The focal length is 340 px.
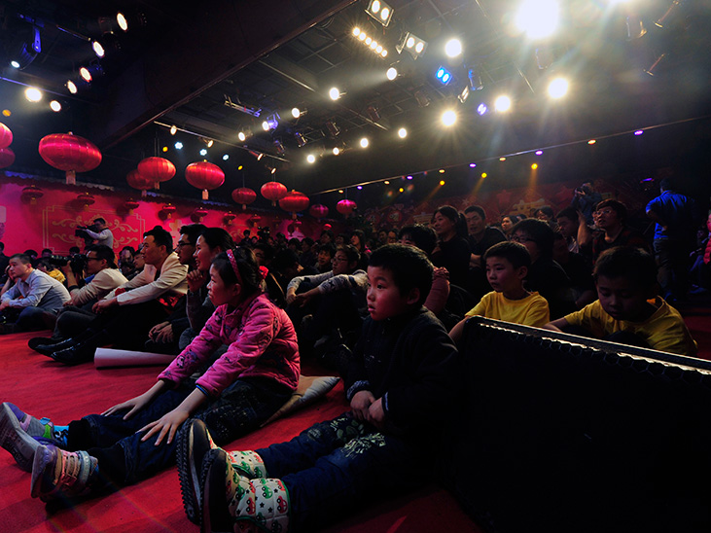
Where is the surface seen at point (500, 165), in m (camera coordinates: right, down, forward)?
(4.06, -2.87, 9.81)

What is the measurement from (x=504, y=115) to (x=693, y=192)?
11.5 ft

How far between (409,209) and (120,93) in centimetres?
901

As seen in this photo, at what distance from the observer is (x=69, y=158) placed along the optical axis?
14.8ft

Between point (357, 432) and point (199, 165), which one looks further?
point (199, 165)

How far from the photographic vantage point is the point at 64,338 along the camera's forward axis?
3118mm

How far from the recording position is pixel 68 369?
269 centimetres

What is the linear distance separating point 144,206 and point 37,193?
2.43 m

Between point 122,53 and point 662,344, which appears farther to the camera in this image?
point 122,53

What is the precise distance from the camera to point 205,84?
445 centimetres

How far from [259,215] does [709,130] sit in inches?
449

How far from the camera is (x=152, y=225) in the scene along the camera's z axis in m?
9.33

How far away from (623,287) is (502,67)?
19.8 feet

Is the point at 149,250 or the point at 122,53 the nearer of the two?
the point at 149,250

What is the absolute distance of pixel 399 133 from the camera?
26.1 ft

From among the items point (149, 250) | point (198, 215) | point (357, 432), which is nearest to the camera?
point (357, 432)

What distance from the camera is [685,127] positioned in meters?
6.25

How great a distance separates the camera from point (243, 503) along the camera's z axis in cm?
95

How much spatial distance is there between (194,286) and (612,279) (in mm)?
2302

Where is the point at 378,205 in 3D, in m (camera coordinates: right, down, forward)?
(0.84, -2.36, 13.11)

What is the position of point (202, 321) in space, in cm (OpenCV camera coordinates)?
(-115, 41, 246)

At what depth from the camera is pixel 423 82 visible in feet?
20.5

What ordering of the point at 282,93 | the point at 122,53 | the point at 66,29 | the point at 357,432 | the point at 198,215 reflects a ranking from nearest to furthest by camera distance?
the point at 357,432, the point at 66,29, the point at 122,53, the point at 282,93, the point at 198,215
